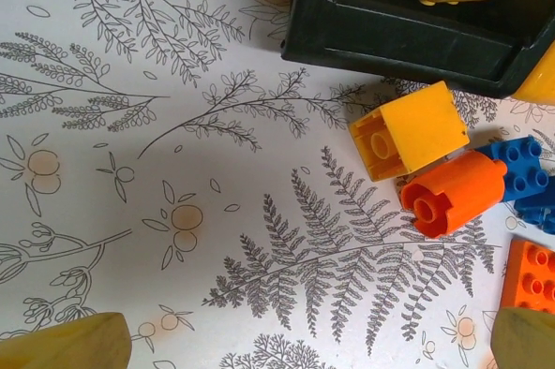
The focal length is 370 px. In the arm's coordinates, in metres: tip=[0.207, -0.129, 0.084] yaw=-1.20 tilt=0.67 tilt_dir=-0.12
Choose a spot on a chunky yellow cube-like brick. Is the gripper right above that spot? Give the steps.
Chunky yellow cube-like brick: at (415, 129)
Where the gripper would land: (252, 291)
Error right in the picture ≈ 0.065 m
Error up in the picture ≈ 0.069 m
Picture right, in the arm's axes = (cos(yaw), sin(yaw)) = (cos(-1.20), sin(-1.20)) = (0.362, -0.932)
Picture up, in the arm's axes = (-sin(yaw), cos(yaw)) = (0.932, 0.362)
Move = error right × picture right + error up × picture up = 0.065 × (0.362, -0.932) + 0.069 × (0.932, 0.362) = (0.088, -0.036) m
New position = tip + move = (0.207, -0.129) + (0.088, -0.036) = (0.295, -0.165) m
Distance to move = √(0.088² + (-0.036)²) = 0.095 m
Lined up (within 0.02 m)? 0.095 ≥ 0.02, so no
